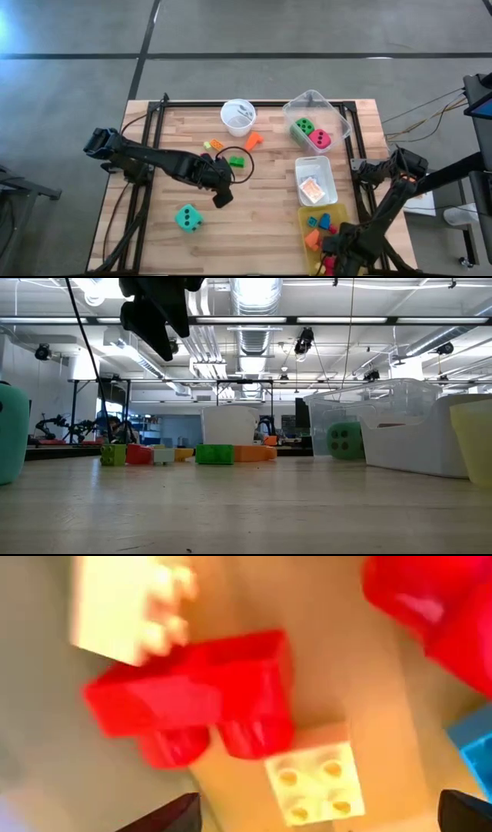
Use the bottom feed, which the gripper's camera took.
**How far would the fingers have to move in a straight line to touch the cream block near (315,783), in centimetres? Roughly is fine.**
3 cm

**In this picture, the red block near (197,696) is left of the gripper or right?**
left

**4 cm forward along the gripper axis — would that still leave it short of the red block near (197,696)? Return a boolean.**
false

